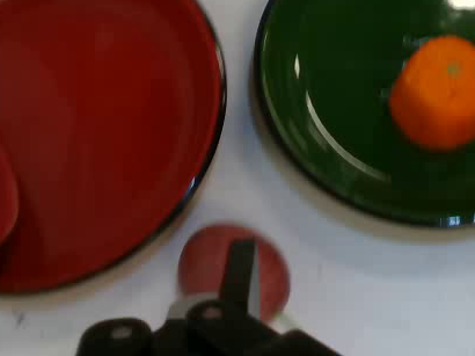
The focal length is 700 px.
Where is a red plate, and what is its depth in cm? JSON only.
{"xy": [86, 52], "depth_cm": 48.8}
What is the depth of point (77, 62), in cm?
48.6
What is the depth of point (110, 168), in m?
0.455
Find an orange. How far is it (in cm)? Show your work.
Location: (444, 94)
Edge pixels: (415, 142), (474, 45)
Span in pixels = √((474 - 415)² + (142 - 45)²) = 114 px
Physical span ≈ 7.0 cm
Distance from the camera = focal length · physical span / span in pixels = 700 · 7.0 / 114 = 43.0 cm
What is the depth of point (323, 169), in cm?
43.6
